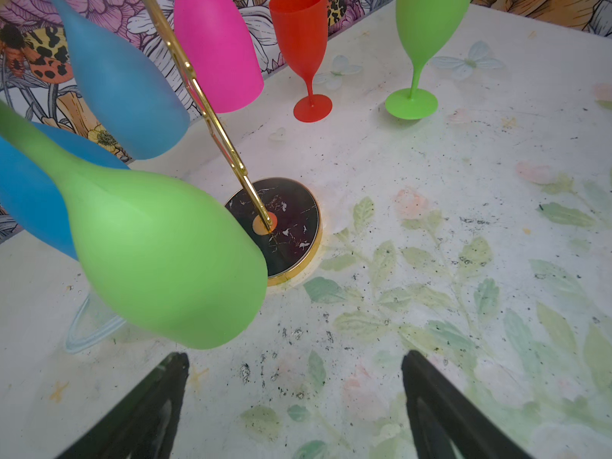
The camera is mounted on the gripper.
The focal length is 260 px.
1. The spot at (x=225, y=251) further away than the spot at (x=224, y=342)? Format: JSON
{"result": false}
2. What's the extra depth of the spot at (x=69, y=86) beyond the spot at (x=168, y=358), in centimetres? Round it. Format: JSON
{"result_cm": 33}
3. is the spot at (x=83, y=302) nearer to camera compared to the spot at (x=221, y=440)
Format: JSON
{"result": false}
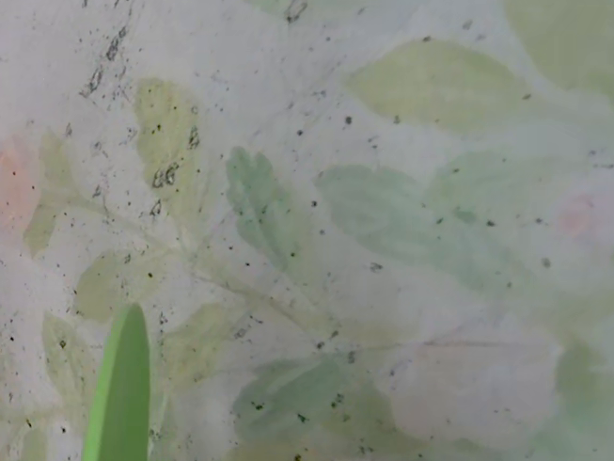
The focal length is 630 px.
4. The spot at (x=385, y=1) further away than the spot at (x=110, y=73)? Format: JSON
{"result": false}
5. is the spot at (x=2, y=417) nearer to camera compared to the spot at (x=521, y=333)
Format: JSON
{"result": false}
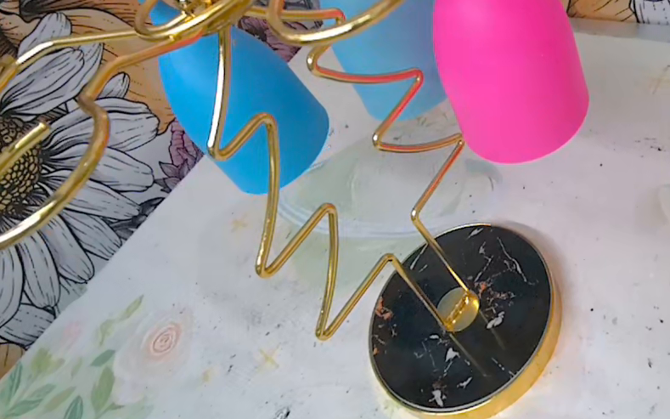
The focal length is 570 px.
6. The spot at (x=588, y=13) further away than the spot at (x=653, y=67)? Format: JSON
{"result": true}
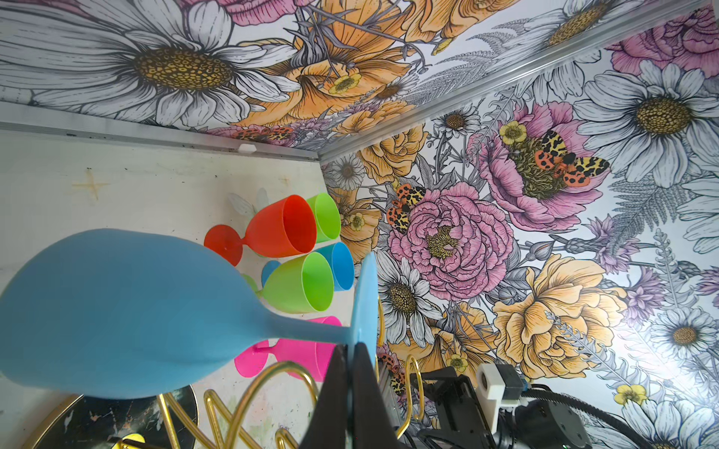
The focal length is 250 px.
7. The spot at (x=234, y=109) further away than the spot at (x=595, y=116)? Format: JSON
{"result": false}
